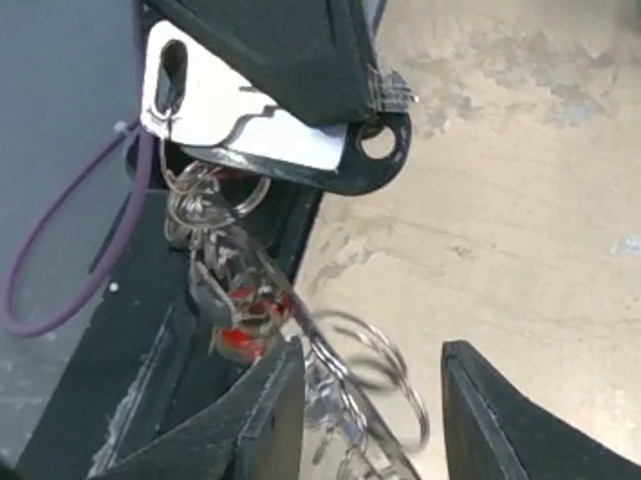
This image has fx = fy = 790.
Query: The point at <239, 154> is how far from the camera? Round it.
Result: 15cm.
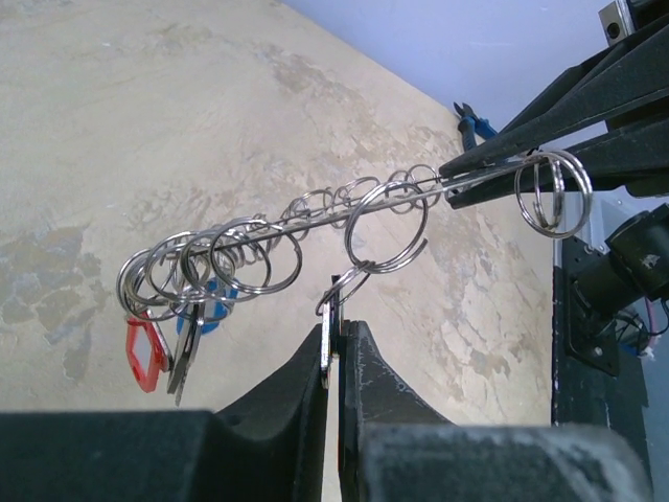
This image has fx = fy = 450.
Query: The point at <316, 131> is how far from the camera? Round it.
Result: 52cm.
